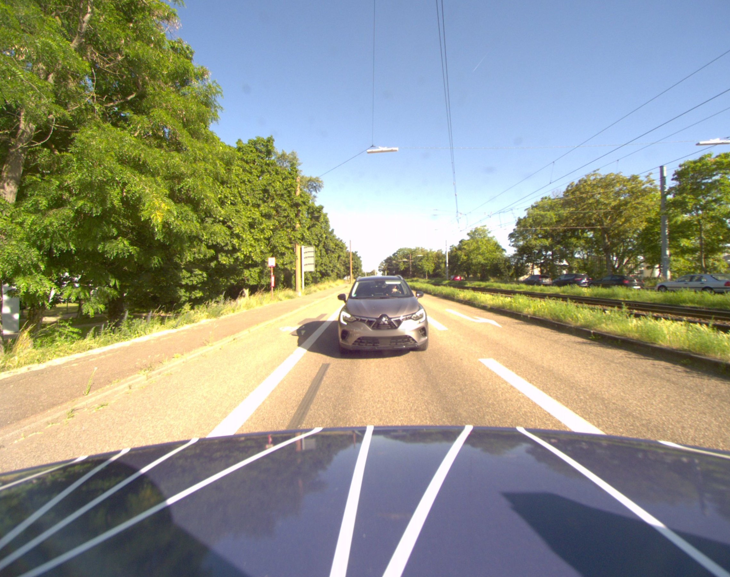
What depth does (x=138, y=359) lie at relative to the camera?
254 inches

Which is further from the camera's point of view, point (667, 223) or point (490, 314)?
point (667, 223)

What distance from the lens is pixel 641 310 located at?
494 inches

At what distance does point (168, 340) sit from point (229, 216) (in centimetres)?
529

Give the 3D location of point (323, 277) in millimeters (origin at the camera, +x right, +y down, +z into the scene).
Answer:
(-7495, -1917, 52493)

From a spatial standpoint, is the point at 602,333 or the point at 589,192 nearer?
the point at 602,333

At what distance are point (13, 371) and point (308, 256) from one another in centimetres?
2537

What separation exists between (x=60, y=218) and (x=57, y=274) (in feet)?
9.19

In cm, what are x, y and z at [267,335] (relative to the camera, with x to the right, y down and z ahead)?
(-305, 144, 924)

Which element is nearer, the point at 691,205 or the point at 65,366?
the point at 65,366

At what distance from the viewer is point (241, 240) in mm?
11902

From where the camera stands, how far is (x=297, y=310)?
15142 millimetres

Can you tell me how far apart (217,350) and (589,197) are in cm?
3979

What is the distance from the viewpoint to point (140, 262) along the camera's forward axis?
29.0 ft

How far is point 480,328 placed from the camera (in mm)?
8993

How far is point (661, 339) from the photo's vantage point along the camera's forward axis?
16.9 ft

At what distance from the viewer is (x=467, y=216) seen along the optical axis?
82.1ft

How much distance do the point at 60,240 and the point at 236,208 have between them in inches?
291

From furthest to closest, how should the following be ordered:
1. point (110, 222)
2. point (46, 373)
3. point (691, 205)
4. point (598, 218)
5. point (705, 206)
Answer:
1. point (598, 218)
2. point (691, 205)
3. point (705, 206)
4. point (110, 222)
5. point (46, 373)

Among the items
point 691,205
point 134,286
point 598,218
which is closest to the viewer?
point 134,286

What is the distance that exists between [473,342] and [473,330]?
152 centimetres

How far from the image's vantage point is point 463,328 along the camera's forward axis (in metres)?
8.99

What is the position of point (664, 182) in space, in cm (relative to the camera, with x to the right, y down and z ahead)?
(2742, -968, 2587)
